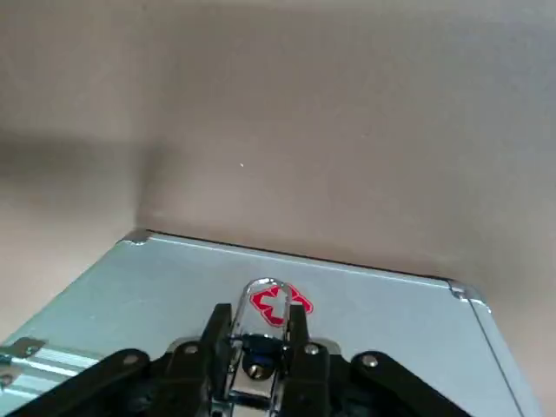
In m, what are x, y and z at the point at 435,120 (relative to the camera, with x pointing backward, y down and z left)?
(-0.185, -0.051, -0.086)

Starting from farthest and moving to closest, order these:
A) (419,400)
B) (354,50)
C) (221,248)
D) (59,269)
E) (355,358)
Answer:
1. (59,269)
2. (221,248)
3. (354,50)
4. (355,358)
5. (419,400)

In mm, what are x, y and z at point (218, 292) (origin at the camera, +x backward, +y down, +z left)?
(-189, 44, 34)

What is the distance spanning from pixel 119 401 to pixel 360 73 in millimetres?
179

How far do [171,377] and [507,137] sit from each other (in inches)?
7.81

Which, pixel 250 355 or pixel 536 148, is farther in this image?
pixel 536 148

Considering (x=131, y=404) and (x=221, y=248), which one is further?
(x=221, y=248)

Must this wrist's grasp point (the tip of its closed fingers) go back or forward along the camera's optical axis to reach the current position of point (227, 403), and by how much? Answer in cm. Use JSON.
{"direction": "back", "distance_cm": 3.8}

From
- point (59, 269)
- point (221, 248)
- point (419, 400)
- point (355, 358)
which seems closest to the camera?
point (419, 400)

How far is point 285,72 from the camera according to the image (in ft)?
0.61

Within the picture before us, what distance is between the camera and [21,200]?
10.35 inches

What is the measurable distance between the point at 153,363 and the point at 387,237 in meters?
0.16

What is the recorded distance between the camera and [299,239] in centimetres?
23.4

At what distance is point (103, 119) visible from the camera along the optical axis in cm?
22.0

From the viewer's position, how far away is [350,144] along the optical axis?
0.653 ft

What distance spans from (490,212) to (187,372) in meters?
0.19

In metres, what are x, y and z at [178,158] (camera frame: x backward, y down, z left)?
(-0.223, -0.036, 0.067)

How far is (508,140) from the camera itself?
18.3cm

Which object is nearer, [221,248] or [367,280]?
[367,280]

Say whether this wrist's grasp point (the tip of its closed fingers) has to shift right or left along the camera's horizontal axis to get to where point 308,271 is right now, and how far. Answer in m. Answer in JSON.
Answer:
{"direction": "right", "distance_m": 0.027}

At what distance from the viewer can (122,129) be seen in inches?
8.67

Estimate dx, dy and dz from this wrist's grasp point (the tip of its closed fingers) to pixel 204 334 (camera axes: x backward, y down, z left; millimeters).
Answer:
(35, -7, 19)

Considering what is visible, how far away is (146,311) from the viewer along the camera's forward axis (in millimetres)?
170

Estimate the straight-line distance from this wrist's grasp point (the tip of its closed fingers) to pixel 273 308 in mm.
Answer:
12

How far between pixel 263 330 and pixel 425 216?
12.6 centimetres

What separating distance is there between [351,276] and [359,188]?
0.06 m

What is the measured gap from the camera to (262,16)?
0.18 m
